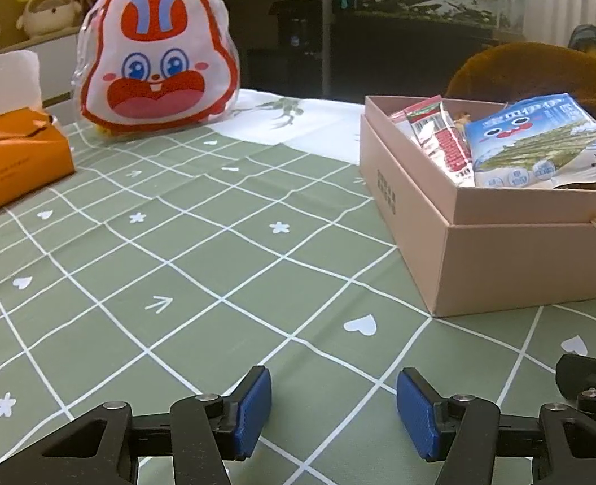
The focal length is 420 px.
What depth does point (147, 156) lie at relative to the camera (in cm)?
43.2

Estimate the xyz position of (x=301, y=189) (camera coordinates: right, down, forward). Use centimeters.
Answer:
(0.3, -4.2, 33.5)

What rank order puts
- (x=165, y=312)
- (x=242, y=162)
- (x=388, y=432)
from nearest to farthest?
(x=388, y=432)
(x=165, y=312)
(x=242, y=162)

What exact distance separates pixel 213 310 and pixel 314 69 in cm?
237.4

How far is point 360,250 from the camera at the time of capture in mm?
255

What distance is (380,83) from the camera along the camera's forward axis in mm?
2174

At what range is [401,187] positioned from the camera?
236 millimetres

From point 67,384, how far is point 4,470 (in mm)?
127

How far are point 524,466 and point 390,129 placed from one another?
205 millimetres

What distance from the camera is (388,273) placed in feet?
0.76

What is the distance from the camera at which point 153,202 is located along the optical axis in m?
0.33

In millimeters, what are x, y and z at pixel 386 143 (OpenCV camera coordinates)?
(57, -65, 266)

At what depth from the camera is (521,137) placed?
9.07 inches

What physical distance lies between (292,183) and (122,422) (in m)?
0.28

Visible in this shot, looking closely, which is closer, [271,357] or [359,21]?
[271,357]

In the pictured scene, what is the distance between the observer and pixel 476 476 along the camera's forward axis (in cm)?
6.2

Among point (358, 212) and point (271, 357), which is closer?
point (271, 357)

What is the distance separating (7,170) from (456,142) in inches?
16.13

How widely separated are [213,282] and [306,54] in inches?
92.54

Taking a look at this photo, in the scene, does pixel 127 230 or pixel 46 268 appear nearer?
pixel 46 268

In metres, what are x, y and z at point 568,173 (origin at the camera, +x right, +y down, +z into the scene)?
(0.137, -0.038, 0.182)

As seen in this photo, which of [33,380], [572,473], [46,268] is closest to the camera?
[572,473]

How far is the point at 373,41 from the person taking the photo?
6.831 feet
